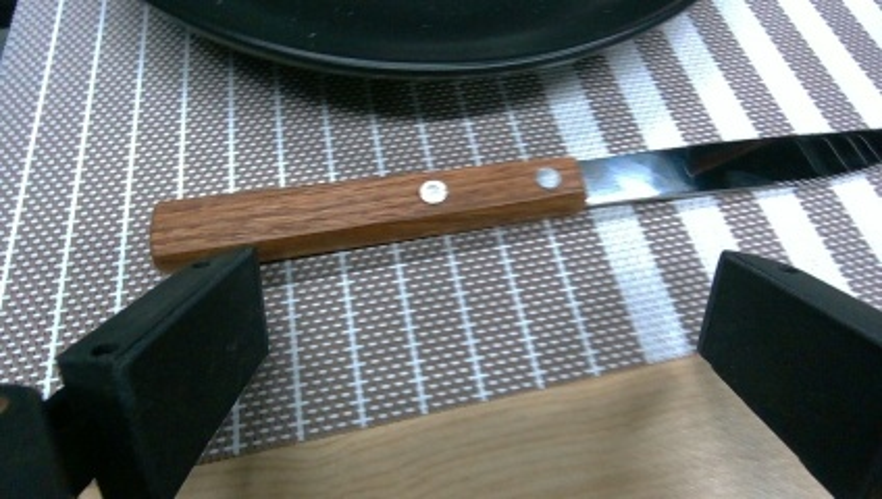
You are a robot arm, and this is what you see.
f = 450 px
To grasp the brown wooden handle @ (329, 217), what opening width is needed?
0.015 m

